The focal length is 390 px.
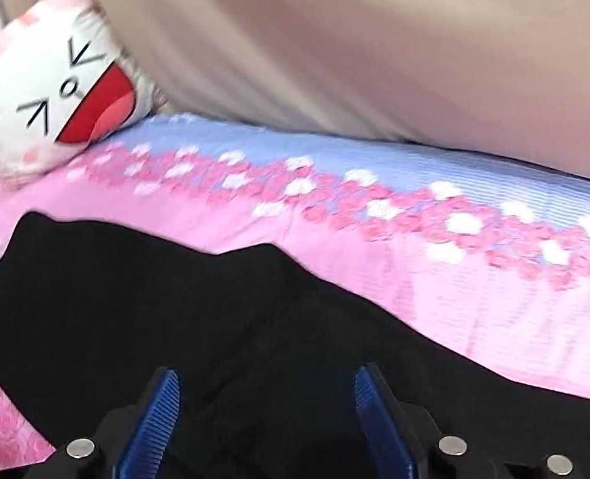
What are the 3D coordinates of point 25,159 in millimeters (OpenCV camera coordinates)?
(-498, -162, 583)

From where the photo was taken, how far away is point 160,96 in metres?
0.696

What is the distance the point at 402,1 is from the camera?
315 mm

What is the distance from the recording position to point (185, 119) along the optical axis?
696mm

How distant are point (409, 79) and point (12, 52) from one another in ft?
2.201

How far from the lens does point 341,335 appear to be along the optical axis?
0.232 meters

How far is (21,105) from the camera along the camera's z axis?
539mm

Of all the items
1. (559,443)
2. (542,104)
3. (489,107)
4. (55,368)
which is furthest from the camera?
(489,107)

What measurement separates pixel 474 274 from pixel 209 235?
27.0 cm

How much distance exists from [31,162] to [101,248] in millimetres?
426

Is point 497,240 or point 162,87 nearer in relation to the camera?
point 497,240

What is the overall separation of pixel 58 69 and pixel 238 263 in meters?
0.569

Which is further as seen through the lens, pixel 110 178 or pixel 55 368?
pixel 110 178

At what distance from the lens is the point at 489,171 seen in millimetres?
433

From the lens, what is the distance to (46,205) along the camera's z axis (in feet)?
1.692

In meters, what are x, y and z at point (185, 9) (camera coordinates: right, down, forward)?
(-0.153, -0.344, 0.479)

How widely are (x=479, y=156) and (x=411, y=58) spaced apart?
16.9 centimetres

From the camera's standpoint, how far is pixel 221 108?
0.624 meters

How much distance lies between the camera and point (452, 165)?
45.7 centimetres

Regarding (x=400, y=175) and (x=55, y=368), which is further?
(x=400, y=175)

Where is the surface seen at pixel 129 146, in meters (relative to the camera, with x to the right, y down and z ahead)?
(-0.299, -0.176, 0.646)

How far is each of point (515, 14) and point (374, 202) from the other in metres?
0.257

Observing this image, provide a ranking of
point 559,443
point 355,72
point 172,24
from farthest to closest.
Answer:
point 172,24, point 355,72, point 559,443
